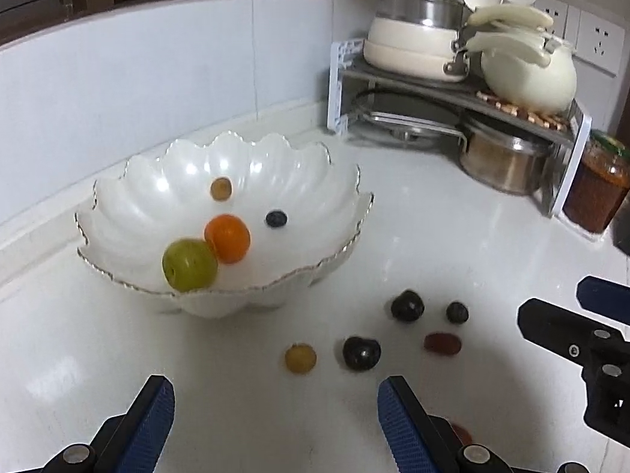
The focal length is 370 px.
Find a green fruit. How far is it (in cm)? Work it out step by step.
Location: (191, 266)
Edge pixels: (163, 270), (216, 258)
Size in pixels = √((216 − 163)² + (270 − 258)²) = 54 px
Physical size ≈ 4.6 cm
Distance = focal length × physical size / size in pixels = 370 × 4.6 / 54 = 31.5 cm
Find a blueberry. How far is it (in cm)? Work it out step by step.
Location: (361, 353)
Edge pixels: (342, 353), (381, 353)
Size in pixels = 381 − 342 = 39 px
Physical size ≈ 2.9 cm
Distance = focal length × physical size / size in pixels = 370 × 2.9 / 39 = 27.5 cm
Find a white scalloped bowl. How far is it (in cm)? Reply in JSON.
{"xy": [161, 201], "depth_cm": 41.2}
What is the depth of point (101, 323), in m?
0.312
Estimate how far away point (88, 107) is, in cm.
34.6
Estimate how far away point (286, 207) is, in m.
0.412
